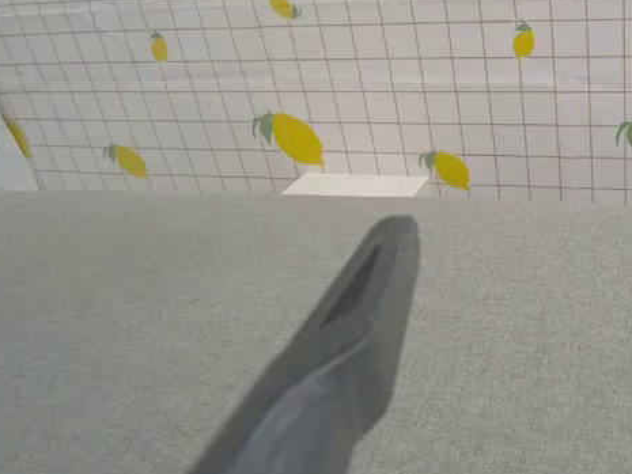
1. what is distance of pixel (544, 336) to the camera
Tell me briefly.
Somewhere near 12.3 inches.
2. How far away from the viewer does the lemon-patterned panel near (362, 31) sit? Answer in a sentence.
The depth is 38.3 inches.
3. From this vantage point, how far off is pixel (436, 283)? Tell me briefly.
Approximately 14.8 inches.
4. Based on this photo, what's the distance between pixel (44, 375) and the lemon-patterned panel near (362, 31)? Answer in a sentence.
I'd say 28.0 inches.
5. Say which is nearer to the lens: pixel (102, 295) or pixel (82, 393). Answer in a sentence.
I'd say pixel (82, 393).
6. Let me know the depth of pixel (143, 314). Answer in a sentence.
Its depth is about 16.5 inches.
7. Please report the distance between the lens and pixel (248, 313). Tell me briefly.
15.5 inches, roughly.
